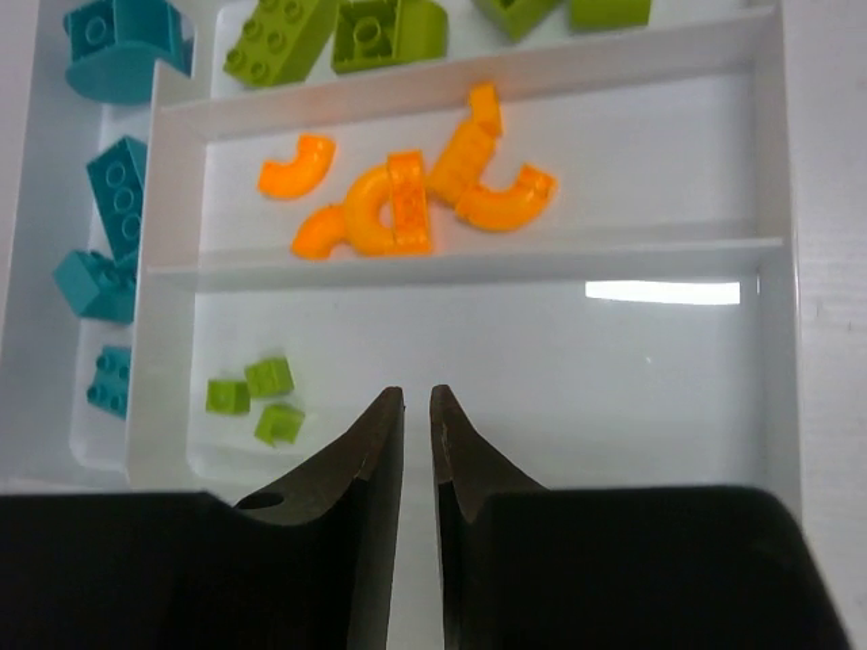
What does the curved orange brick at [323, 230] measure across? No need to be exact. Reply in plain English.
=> 2 cm
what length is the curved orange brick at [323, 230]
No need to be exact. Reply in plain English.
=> It's 3 cm long.
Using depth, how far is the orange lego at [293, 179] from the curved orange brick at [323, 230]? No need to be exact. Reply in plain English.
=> Just about 3 cm.
